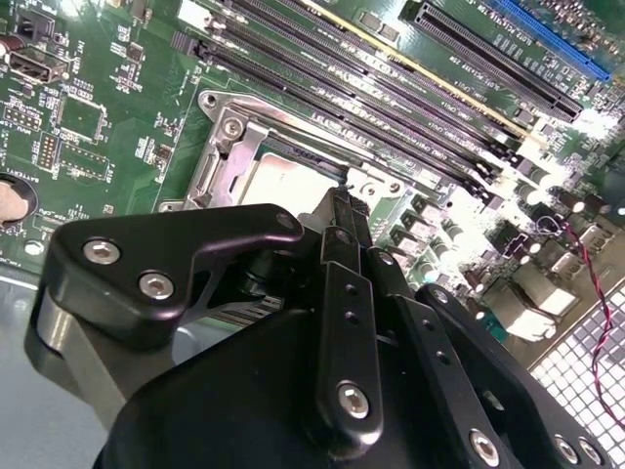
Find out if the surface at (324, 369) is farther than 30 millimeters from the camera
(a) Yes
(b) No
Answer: (a) Yes
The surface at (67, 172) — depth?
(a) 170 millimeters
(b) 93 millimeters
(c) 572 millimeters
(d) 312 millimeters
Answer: (a) 170 millimeters
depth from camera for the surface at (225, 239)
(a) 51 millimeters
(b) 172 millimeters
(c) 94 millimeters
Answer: (c) 94 millimeters
